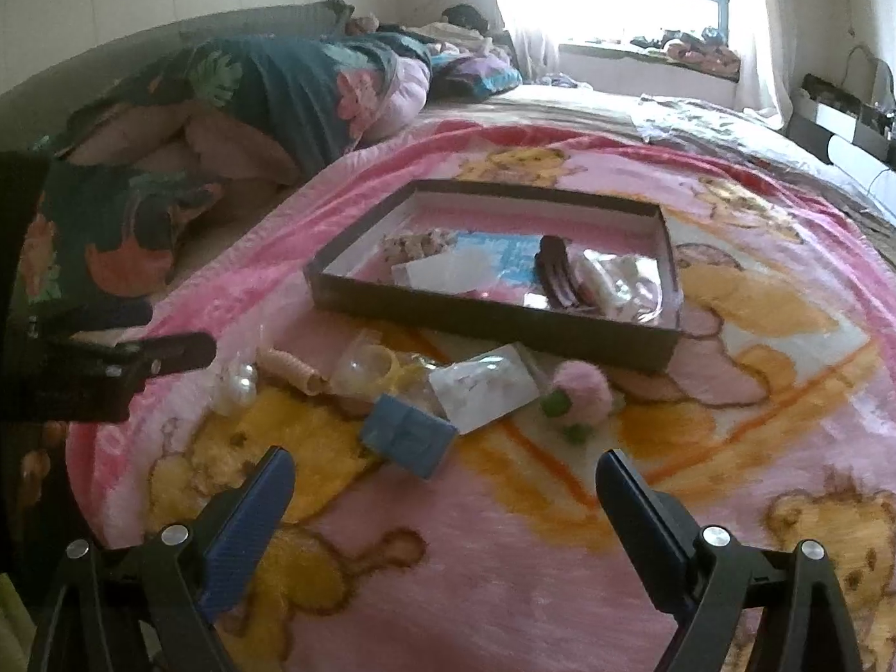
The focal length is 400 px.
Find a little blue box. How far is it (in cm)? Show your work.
Location: (409, 436)
Edges: (393, 462), (419, 409)
Size in pixels = sqrt((419 - 393)^2 + (462 - 409)^2) = 59 px
True size ≈ 3.0 cm
Depth = focal length * true size / size in pixels = 400 * 3.0 / 59 = 20.3 cm
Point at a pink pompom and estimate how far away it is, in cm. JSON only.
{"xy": [581, 400], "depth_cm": 20.2}
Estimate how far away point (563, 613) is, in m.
0.142
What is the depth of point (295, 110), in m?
0.486
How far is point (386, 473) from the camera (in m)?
0.205
